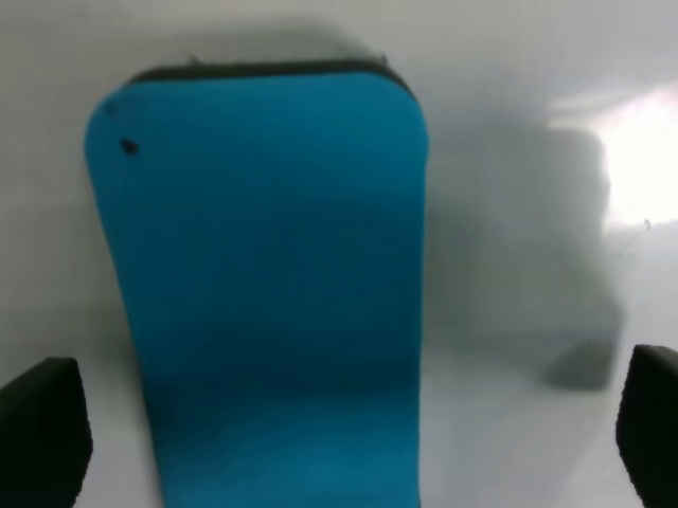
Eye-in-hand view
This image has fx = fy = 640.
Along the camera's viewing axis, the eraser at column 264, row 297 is 11.0 centimetres out.
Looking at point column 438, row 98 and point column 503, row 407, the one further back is point column 503, row 407.
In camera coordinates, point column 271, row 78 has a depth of 9.5 centimetres.
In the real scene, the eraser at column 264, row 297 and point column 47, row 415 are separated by 3.9 centimetres, point to point.
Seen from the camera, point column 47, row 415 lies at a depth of 10.4 centimetres.
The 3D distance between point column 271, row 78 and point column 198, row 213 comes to 2.5 centimetres.
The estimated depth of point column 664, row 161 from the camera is 10.8 centimetres.
